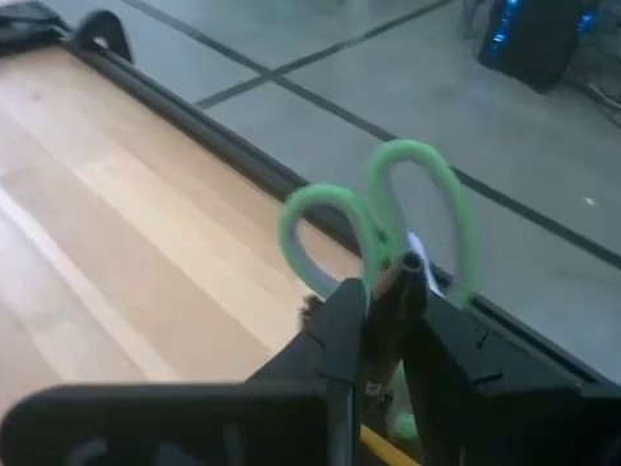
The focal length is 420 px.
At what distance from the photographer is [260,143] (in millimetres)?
1747

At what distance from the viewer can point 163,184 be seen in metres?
0.367

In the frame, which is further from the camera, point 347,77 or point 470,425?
point 347,77

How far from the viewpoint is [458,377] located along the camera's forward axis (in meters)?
0.065

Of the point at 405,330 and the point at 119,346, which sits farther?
the point at 119,346

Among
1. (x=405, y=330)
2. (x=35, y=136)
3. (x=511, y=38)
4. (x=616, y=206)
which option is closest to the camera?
(x=405, y=330)

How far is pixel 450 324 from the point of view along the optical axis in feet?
0.243

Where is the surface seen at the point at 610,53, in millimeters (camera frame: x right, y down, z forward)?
(1811, -1084, 2366)

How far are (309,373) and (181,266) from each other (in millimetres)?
268

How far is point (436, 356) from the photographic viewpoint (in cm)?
7.5

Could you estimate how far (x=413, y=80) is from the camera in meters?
2.210

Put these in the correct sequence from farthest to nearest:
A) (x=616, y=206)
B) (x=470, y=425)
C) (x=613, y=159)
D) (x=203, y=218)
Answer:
(x=613, y=159) > (x=616, y=206) > (x=203, y=218) > (x=470, y=425)

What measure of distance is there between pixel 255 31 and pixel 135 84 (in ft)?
7.451

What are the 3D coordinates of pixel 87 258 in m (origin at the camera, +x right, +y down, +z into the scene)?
(-0.157, 0.018, 0.312)

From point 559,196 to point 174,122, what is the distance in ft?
5.630

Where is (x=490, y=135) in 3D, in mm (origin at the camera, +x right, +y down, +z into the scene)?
(858, -464, 1922)

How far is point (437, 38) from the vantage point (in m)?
2.610

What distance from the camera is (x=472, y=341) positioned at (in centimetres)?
6.7

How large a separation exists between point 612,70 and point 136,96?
293.8 centimetres

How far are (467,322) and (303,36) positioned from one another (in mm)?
2657

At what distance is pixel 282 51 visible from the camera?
91.52 inches

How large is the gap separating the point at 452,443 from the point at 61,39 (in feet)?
1.929

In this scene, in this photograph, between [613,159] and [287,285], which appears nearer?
[287,285]
